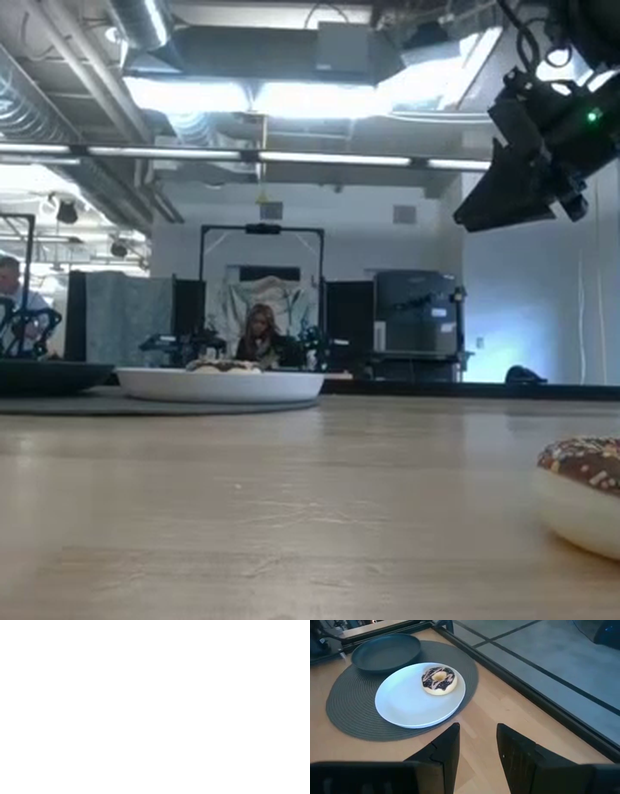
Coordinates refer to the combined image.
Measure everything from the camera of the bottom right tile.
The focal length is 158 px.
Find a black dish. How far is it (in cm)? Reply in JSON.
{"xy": [385, 651], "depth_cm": 48.1}
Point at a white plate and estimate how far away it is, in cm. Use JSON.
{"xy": [402, 705], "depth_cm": 34.2}
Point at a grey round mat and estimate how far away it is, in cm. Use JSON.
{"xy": [346, 716], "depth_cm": 33.0}
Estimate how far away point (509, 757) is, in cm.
8.4
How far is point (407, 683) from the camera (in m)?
0.39
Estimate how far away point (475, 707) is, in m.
0.34
